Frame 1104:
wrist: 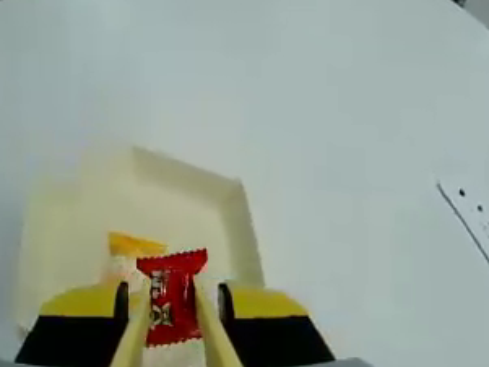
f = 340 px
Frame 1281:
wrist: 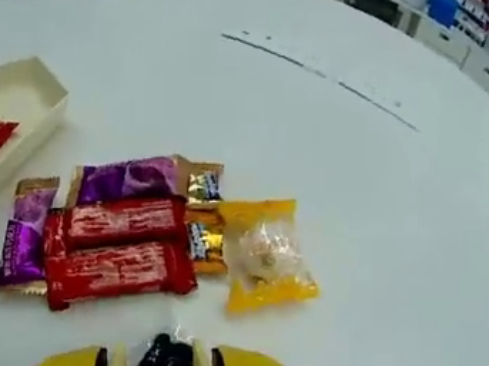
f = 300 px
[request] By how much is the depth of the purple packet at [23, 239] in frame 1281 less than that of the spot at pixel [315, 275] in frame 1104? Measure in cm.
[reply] 16.1 cm
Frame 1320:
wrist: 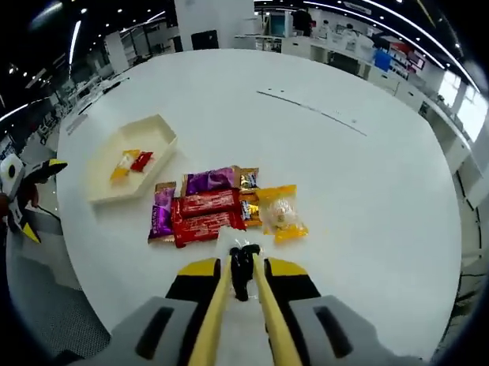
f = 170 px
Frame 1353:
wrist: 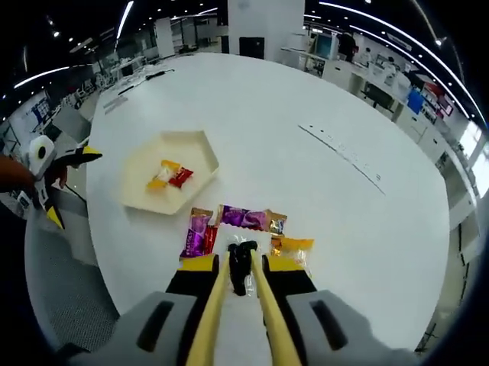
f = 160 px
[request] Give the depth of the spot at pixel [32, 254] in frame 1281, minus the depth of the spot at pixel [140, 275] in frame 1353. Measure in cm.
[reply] -5.1 cm
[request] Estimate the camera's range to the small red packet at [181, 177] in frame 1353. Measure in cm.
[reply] 28.1 cm
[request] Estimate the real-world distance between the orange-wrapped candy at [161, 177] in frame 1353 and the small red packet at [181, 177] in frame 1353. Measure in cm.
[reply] 3.9 cm
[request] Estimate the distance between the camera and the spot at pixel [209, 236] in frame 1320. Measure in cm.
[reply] 17.6 cm
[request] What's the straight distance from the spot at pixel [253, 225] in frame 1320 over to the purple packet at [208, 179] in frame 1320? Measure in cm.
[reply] 8.1 cm
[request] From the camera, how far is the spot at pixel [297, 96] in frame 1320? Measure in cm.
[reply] 37.7 cm
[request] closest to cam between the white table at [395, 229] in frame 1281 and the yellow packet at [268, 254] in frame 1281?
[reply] The yellow packet
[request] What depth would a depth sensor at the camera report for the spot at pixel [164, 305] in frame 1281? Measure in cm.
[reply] 15.2 cm
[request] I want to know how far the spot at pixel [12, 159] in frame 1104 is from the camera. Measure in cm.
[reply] 31.7 cm
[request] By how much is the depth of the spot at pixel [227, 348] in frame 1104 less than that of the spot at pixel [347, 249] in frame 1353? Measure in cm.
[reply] 13.9 cm
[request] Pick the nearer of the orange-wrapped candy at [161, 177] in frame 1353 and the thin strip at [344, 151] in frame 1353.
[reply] The orange-wrapped candy
